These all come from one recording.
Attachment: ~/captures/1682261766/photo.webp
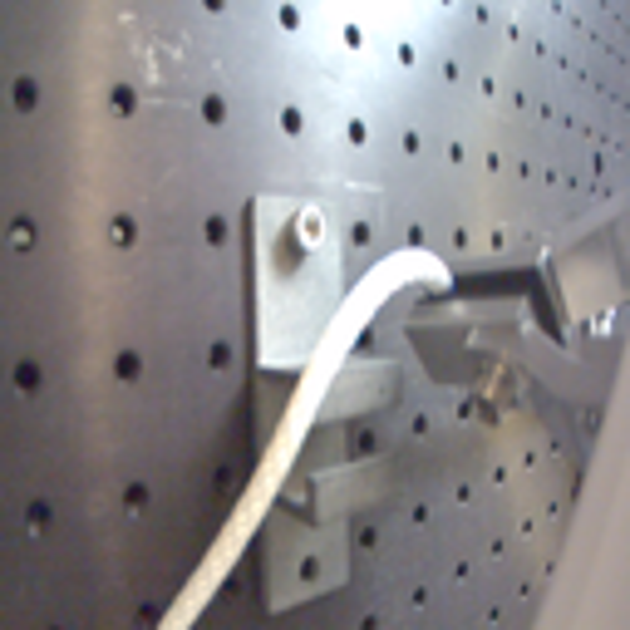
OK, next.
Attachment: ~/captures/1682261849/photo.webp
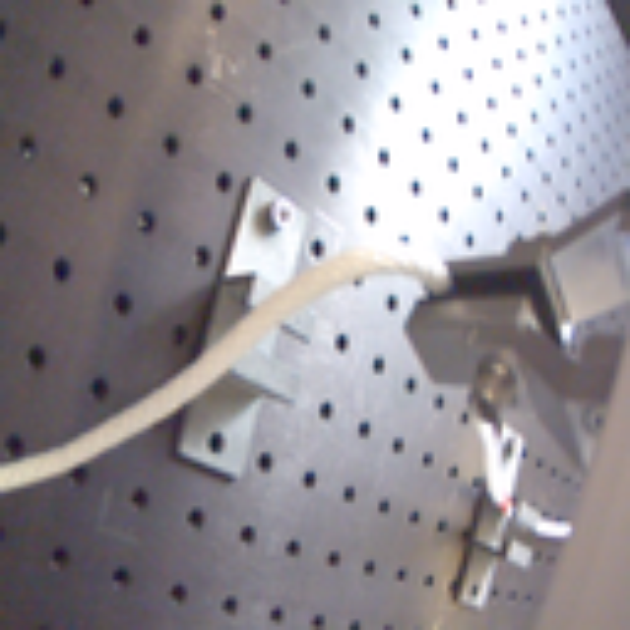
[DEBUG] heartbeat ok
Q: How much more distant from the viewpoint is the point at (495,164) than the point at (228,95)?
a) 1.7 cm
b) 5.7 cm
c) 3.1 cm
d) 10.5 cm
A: d)
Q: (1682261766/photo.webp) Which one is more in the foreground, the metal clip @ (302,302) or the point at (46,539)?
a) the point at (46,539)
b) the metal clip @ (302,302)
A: a)
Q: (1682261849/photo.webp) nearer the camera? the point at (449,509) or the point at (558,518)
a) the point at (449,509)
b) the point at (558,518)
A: a)
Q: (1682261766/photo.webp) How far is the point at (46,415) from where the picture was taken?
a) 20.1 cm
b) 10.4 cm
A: b)
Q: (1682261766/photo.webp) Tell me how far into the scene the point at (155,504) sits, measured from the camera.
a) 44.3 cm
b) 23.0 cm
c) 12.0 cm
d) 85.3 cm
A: c)
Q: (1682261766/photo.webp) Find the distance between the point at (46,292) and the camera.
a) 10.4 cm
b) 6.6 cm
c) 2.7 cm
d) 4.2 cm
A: a)
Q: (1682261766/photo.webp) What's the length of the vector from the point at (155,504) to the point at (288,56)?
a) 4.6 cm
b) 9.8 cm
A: b)
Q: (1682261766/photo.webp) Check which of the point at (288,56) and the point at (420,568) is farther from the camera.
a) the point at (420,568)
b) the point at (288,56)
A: a)
